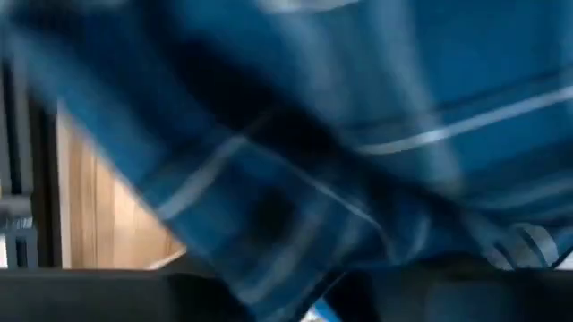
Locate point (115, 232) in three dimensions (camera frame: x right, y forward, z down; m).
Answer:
(-0.120, 0.199, 0.048)

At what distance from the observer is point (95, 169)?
188 mm

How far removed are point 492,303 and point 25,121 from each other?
0.775 feet

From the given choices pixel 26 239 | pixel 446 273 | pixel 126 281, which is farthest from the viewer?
pixel 26 239

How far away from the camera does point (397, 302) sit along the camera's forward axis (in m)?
0.075

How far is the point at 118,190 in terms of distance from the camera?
192 mm

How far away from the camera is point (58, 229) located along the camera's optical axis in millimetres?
197

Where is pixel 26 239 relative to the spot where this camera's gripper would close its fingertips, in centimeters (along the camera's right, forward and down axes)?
(-18.4, 8.0, 3.1)

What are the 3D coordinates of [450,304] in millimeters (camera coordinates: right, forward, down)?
(31, 54, 27)

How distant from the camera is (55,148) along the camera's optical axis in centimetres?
18.5

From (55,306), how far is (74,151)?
0.621ft

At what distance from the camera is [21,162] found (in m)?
0.181

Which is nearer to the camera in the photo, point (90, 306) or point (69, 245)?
point (90, 306)

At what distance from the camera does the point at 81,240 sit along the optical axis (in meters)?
0.200

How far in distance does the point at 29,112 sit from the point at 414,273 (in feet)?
0.731

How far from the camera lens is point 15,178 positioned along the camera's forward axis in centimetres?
18.2

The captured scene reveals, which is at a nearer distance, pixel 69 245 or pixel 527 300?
pixel 527 300

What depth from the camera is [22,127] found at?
17.5 centimetres

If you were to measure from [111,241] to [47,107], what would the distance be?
96mm

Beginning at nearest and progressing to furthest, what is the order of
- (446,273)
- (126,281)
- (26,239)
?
1. (126,281)
2. (446,273)
3. (26,239)

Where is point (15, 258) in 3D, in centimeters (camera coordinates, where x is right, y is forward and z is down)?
(-18.2, 19.1, 6.4)

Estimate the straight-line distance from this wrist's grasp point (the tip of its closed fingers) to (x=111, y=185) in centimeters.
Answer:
15.1

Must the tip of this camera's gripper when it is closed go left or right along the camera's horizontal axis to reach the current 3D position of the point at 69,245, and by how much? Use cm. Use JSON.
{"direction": "left", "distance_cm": 16.4}

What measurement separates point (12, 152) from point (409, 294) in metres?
0.232

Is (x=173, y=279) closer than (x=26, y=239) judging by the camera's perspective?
Yes

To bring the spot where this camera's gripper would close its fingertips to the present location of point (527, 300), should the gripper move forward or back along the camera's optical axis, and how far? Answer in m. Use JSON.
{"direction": "back", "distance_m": 0.071}

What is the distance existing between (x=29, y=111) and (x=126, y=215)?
85 millimetres
